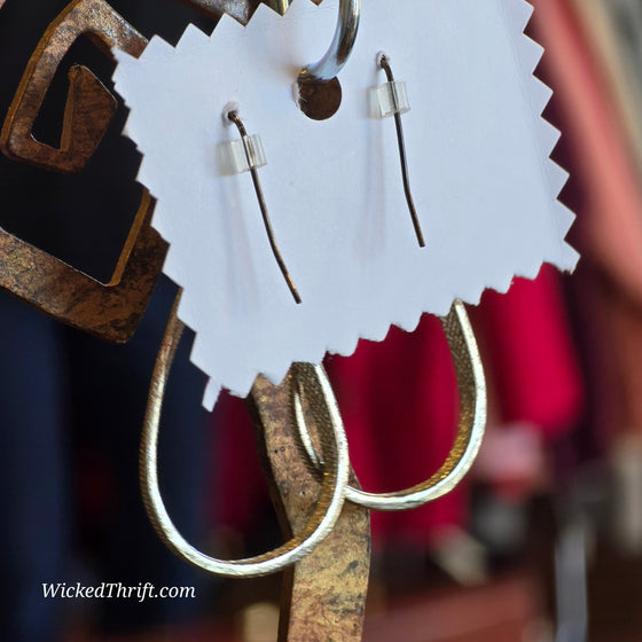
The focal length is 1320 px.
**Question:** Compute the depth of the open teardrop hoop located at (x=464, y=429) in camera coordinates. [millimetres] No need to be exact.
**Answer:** 170 millimeters.

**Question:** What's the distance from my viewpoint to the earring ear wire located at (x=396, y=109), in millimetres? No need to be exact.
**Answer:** 157 millimeters or so.

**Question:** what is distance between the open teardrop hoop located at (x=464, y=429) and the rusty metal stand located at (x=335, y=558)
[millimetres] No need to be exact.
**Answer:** Best guess: 23 millimeters.

